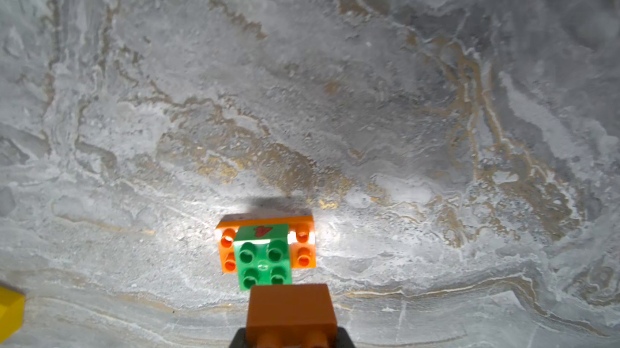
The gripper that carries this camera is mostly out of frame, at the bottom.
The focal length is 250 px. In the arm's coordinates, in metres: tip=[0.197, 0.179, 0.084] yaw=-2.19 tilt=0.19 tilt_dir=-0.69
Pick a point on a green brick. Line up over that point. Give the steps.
Green brick: at (261, 249)
Spot straight below the gripper: (295, 343)
Gap right in the image ≈ -0.019 m
Gap up in the image ≈ 0.012 m
Image right, in the arm's axes = (cos(yaw), sin(yaw)) = (cos(-2.19), sin(-2.19)) = (-0.580, -0.814)
Image up, in the arm's axes = (-sin(yaw), cos(yaw)) = (0.814, -0.580)
Move = gap right × image right + gap up × image up = -0.019 × (-0.580, -0.814) + 0.012 × (0.814, -0.580) = (0.021, 0.009) m
Target = tip + move = (0.197, 0.179) + (0.021, 0.009) = (0.218, 0.188) m
Length of the move = √(0.021² + 0.009²) = 0.023 m
Already lined up (within 0.02 m)? 0.023 ≥ 0.02, so no
